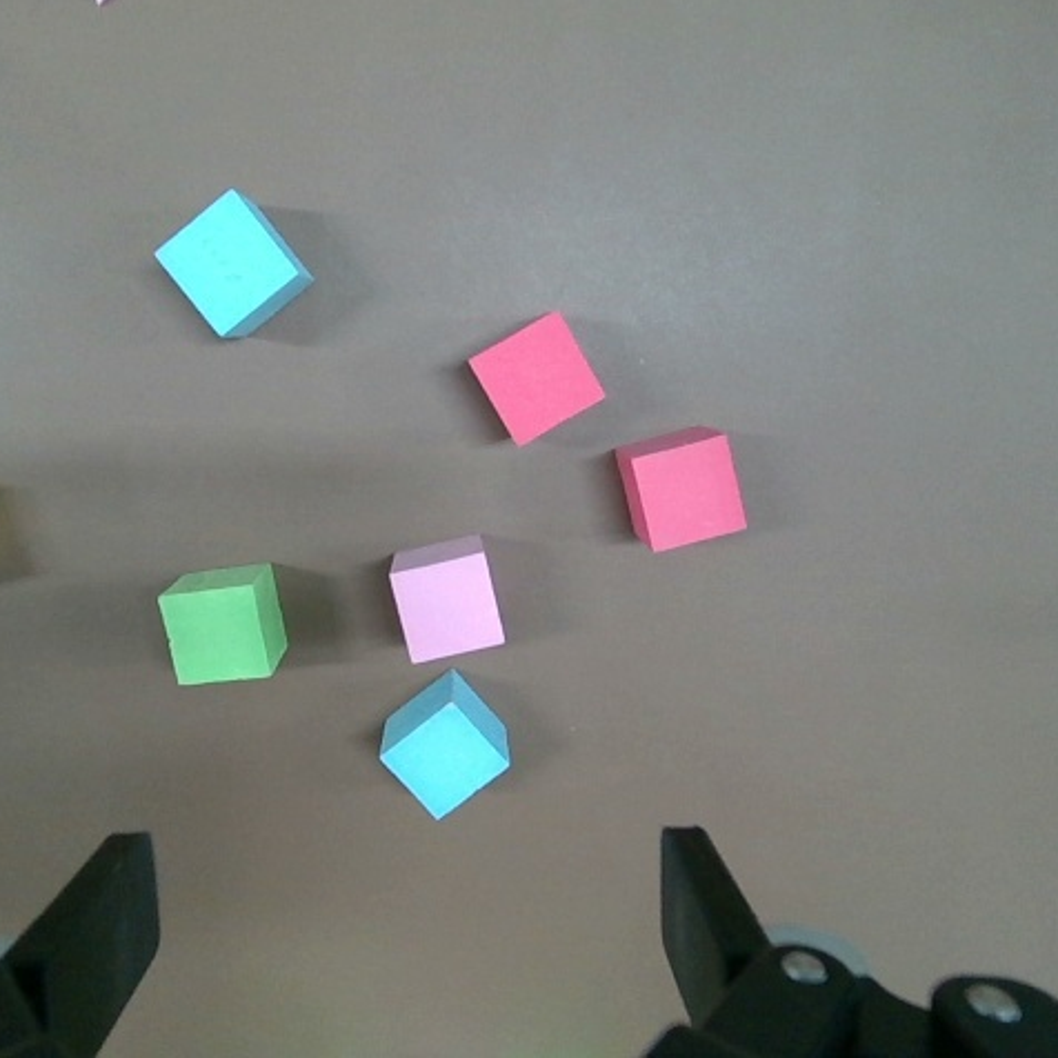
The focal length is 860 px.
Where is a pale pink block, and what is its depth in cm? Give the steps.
Pixel: (445, 596)
Edges: (433, 546), (457, 652)
Size in the image = √((457 − 433)² + (652 − 546)²) = 109 px
Real size ≈ 6.9 cm
Distance from the camera = focal length × real size ÷ size in the image = 860 × 6.9 ÷ 109 = 54.4 cm
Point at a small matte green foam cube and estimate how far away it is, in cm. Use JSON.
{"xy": [223, 614], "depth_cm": 52.6}
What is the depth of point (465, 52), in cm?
52.2
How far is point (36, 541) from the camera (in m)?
0.577
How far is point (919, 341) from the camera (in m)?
0.561
